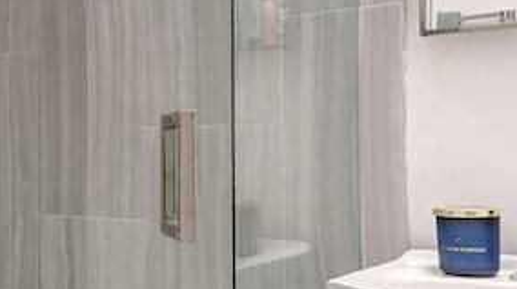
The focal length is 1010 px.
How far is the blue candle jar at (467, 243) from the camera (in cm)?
160.5
